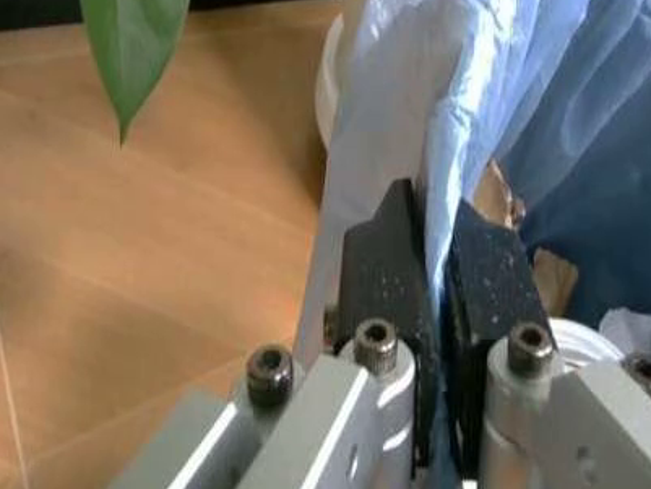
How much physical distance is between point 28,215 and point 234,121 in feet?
0.79

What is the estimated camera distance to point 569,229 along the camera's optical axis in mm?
243

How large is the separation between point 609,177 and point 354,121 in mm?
136

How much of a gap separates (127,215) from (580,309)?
45.8 cm

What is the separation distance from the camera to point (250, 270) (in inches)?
22.58

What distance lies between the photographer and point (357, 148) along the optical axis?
14.8cm

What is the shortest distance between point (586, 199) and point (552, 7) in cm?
11.5

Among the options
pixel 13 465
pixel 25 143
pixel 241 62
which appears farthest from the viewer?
pixel 241 62

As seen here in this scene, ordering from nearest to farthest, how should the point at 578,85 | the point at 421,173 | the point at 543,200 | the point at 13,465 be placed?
the point at 421,173 → the point at 578,85 → the point at 543,200 → the point at 13,465

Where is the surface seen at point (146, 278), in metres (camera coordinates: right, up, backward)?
(-0.173, -0.024, -0.540)

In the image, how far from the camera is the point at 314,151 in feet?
2.25

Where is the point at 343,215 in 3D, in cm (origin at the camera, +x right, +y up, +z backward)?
(0.6, 0.7, -15.7)

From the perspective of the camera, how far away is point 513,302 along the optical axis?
0.10 meters

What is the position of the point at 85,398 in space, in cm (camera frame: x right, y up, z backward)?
(-20.1, -9.7, -47.2)

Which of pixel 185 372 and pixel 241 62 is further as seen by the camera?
pixel 241 62

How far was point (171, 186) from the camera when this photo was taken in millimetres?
602

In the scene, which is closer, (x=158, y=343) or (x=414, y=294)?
(x=414, y=294)

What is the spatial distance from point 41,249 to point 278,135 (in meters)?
0.28

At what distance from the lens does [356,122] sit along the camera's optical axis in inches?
5.80

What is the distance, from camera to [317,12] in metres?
0.85

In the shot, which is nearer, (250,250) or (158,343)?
(158,343)

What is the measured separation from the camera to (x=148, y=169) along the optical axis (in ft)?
1.98

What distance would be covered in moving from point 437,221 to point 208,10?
746 millimetres
